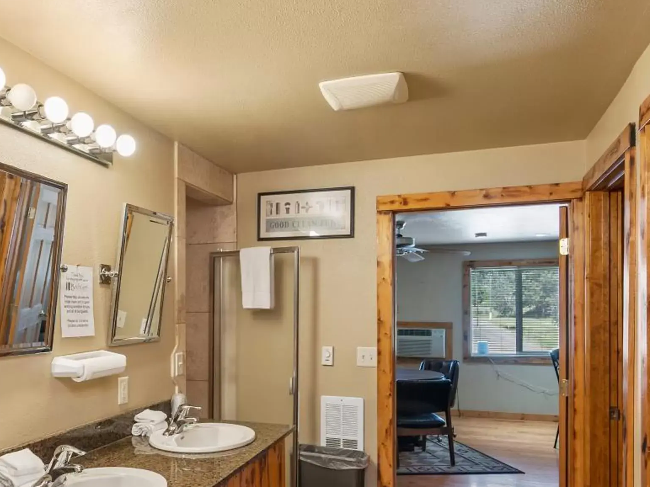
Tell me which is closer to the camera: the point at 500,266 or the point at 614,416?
the point at 614,416

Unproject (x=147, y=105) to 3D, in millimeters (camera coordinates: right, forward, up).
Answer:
(-756, 2492, 579)

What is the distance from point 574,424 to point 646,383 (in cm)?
124

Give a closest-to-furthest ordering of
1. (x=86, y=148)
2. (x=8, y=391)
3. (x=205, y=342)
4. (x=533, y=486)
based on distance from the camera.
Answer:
(x=8, y=391) → (x=86, y=148) → (x=205, y=342) → (x=533, y=486)

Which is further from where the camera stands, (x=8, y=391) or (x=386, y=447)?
(x=386, y=447)

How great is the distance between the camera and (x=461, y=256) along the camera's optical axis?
7.91m

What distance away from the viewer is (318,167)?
3.66 m

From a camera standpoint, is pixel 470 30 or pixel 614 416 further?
pixel 614 416

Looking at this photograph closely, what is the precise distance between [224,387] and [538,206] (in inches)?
87.6

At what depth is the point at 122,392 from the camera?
94.3 inches

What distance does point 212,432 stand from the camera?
2.63 meters

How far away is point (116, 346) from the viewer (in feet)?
7.78

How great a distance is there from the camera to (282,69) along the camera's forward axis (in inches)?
87.4

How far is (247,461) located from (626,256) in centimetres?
154

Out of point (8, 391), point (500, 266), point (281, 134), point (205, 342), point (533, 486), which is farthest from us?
point (500, 266)

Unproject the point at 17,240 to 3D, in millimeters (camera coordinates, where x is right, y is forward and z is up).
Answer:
(-999, 1798, 13)

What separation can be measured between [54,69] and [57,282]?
0.77m

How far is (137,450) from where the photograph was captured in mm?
2202

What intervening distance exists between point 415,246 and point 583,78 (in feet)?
16.6

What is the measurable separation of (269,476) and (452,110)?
176 cm

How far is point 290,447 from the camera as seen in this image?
3441 mm

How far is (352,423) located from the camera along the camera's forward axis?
342 cm

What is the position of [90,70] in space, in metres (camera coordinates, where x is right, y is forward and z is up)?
(-0.85, 2.11, 0.62)
